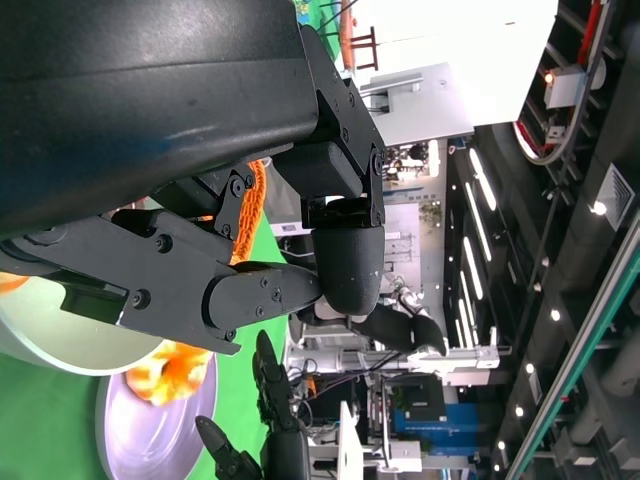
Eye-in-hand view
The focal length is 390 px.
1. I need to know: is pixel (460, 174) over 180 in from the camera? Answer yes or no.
Yes
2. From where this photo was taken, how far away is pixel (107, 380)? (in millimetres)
347 mm
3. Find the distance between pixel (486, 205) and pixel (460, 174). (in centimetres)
62.1 cm
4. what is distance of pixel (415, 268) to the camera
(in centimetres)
608.5 cm
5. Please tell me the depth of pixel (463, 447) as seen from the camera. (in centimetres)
570.2 cm
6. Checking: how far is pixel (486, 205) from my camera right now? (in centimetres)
596.4 cm
